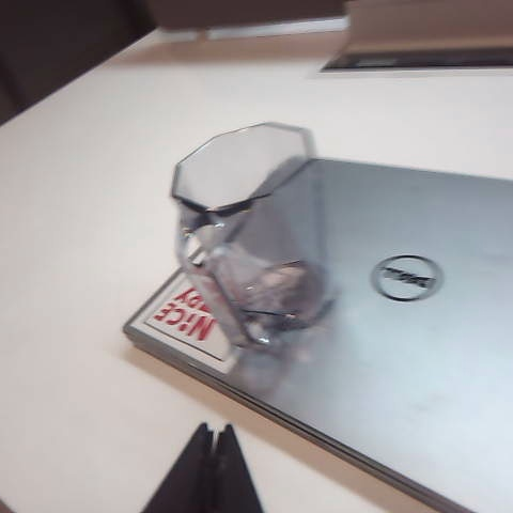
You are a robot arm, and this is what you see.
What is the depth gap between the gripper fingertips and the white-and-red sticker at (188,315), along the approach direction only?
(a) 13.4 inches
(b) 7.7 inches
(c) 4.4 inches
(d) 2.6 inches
b
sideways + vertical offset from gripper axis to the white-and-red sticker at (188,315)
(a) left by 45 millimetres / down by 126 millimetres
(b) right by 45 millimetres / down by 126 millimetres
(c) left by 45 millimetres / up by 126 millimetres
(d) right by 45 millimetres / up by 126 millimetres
a
